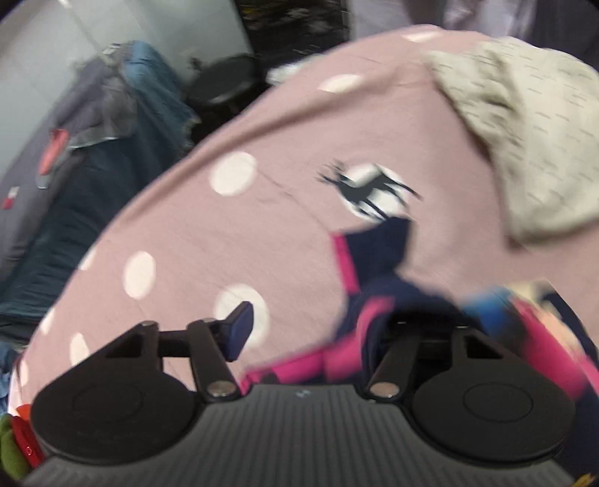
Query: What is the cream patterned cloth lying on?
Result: the pink bedsheet
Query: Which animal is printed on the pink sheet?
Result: a dark deer with antlers
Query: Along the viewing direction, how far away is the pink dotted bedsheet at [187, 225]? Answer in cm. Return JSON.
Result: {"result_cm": 34}
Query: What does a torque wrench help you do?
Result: It helps you tighten a bolt or nut to a set torque.
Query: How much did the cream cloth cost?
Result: I can't tell its price from a photo.
